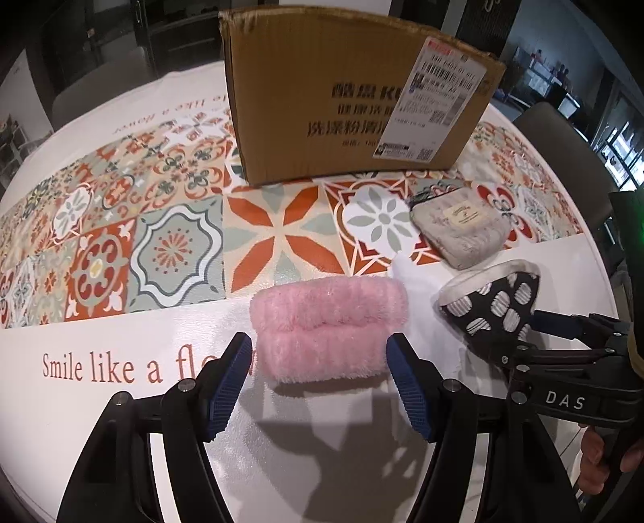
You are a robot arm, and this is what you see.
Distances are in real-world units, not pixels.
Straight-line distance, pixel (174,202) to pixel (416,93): 9.0 inches.
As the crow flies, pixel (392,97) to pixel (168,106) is 14.4 inches.
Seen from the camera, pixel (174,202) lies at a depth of 7.7 inches.
